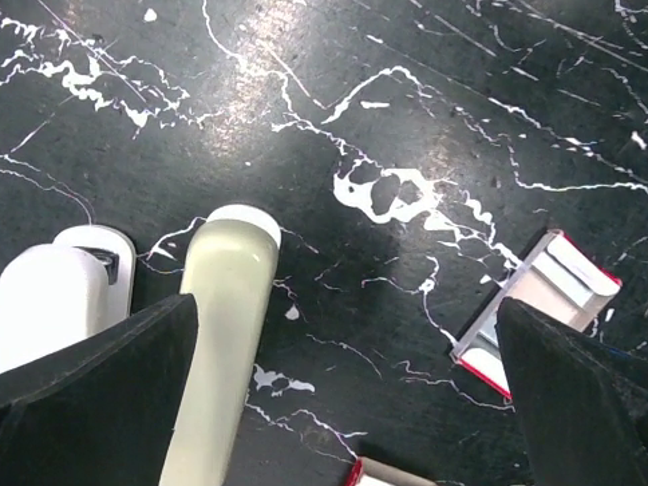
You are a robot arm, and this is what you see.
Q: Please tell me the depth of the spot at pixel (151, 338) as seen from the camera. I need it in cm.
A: 12 centimeters from the camera.
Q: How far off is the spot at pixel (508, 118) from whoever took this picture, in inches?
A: I'd estimate 8 inches.
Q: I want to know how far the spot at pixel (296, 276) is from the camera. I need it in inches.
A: Roughly 9 inches.
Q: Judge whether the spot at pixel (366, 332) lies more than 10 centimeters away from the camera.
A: Yes
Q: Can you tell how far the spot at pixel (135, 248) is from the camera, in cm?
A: It's about 21 centimeters away.
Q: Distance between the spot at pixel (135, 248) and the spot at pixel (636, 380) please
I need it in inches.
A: Estimated: 7 inches.
